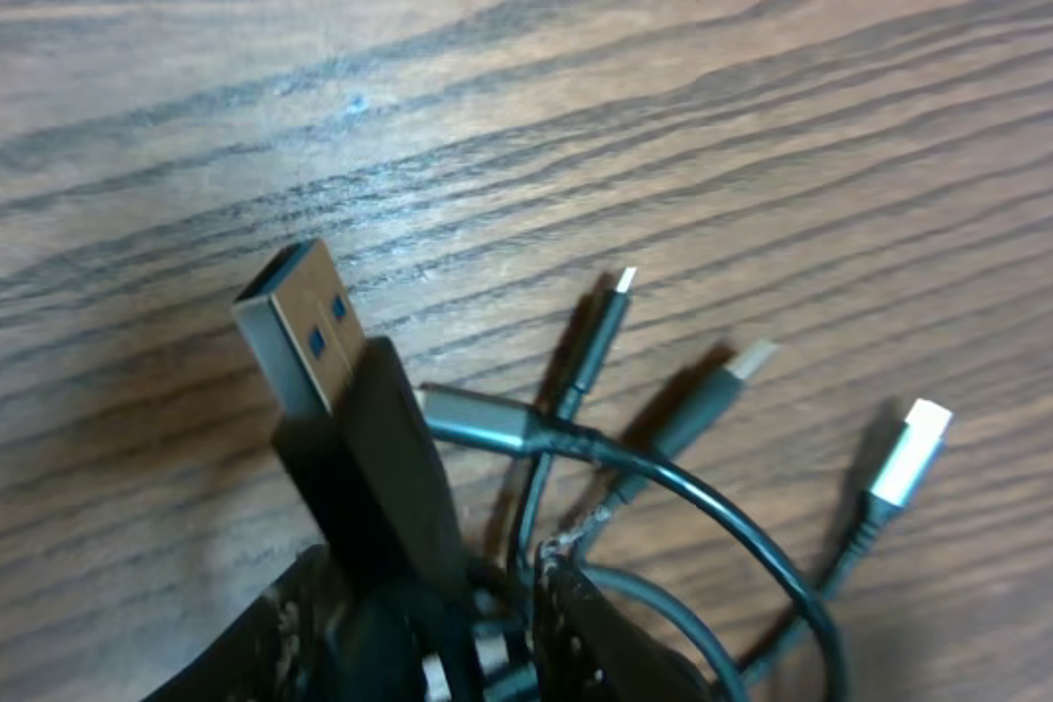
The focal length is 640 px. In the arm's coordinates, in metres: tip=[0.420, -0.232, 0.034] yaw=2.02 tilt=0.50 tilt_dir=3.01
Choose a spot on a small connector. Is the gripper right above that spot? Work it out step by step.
Small connector: at (919, 442)
Spot straight below the gripper: (439, 583)
Error right in the picture ≈ 0.144 m
Error up in the picture ≈ 0.008 m
Picture right, in the arm's axes = (cos(yaw), sin(yaw)) = (cos(2.02), sin(2.02)) = (-0.434, 0.901)
Picture up, in the arm's axes = (-sin(yaw), cos(yaw)) = (-0.901, -0.434)
Move = error right · picture right + error up · picture up = 0.144 · (-0.434, 0.901) + 0.008 · (-0.901, -0.434) = (-0.070, 0.126) m
New position = tip + move = (0.420, -0.232) + (-0.070, 0.126) = (0.350, -0.106) m
Length of the move = √((-0.070)² + 0.126²) = 0.144 m
Lined up (within 0.02 m)? 0.144 ≥ 0.02, so no
